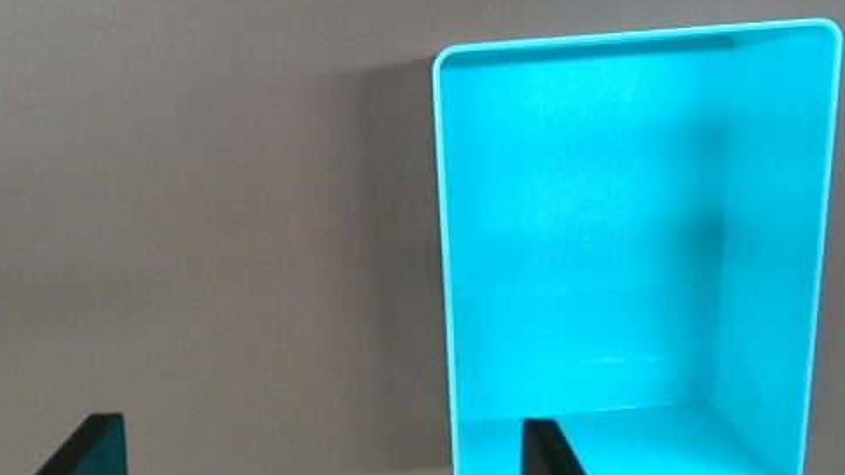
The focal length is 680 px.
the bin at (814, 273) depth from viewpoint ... 17.0 in
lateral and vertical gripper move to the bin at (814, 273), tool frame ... right 11.7 in; down 1.0 in
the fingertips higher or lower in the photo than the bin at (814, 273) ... lower
